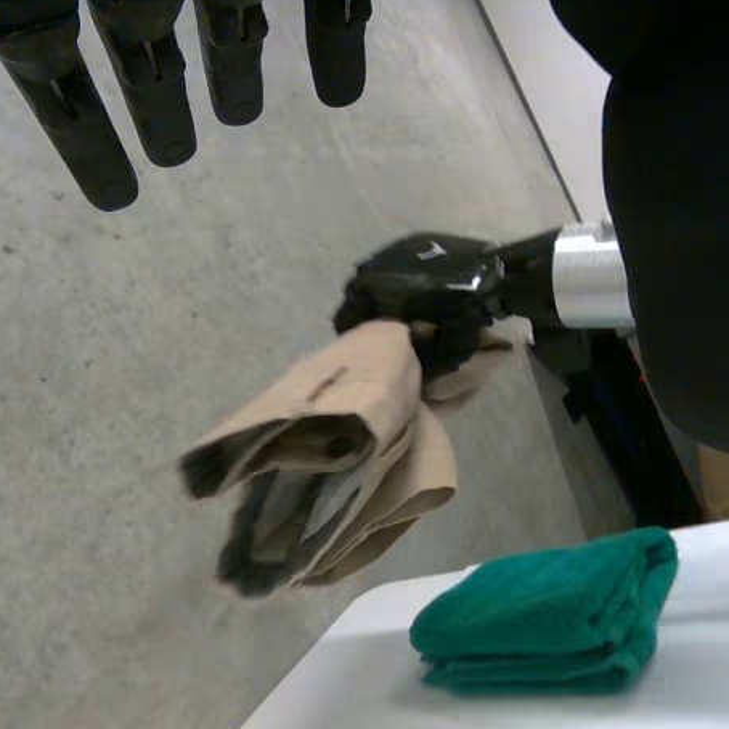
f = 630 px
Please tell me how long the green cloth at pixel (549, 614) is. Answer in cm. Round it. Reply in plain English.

I'd guess 23 cm.

